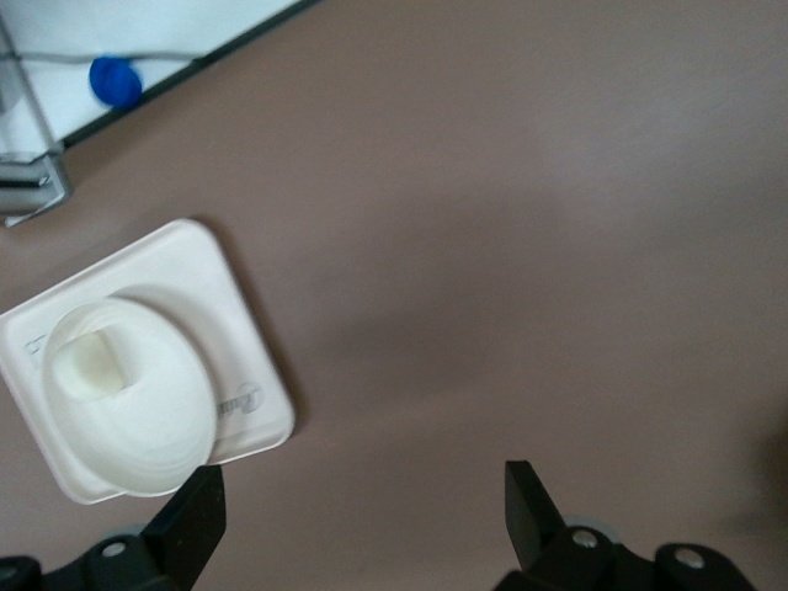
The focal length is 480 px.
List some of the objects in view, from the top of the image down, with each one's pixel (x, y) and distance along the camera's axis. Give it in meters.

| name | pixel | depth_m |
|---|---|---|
| blue ball | [113, 80] | 0.392 |
| white plastic tray | [179, 270] | 0.432 |
| white round bowl | [124, 389] | 0.479 |

